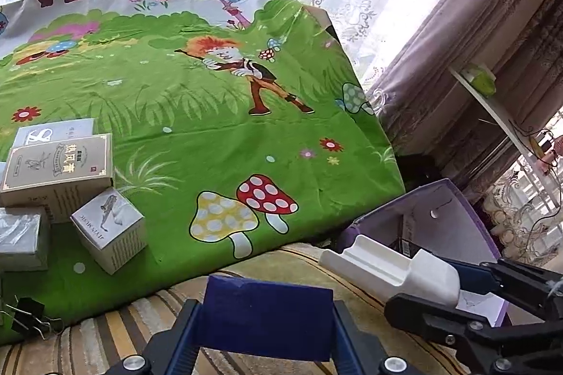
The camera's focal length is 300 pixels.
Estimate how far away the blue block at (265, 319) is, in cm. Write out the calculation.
Real size ≈ 2.8 cm
Endpoints: (261, 356), (270, 282)
Apparent size = sqrt((270 - 261)^2 + (356 - 282)^2) = 75 px
Distance from the camera = focal length * real size / apparent size = 300 * 2.8 / 75 = 11.2 cm
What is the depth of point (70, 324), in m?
0.180
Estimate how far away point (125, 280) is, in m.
0.208
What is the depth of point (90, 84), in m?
0.311
